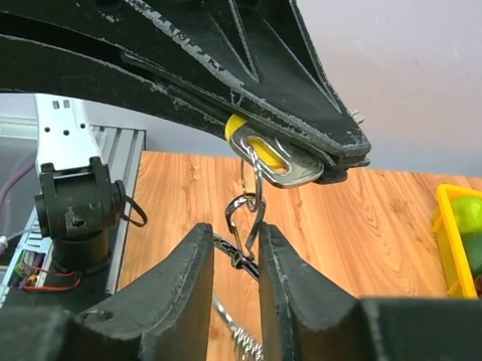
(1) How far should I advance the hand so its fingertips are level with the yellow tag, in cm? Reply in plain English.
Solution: Looks like 1.2 cm.
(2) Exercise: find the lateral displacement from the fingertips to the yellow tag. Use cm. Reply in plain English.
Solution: Approximately 0.6 cm to the right.
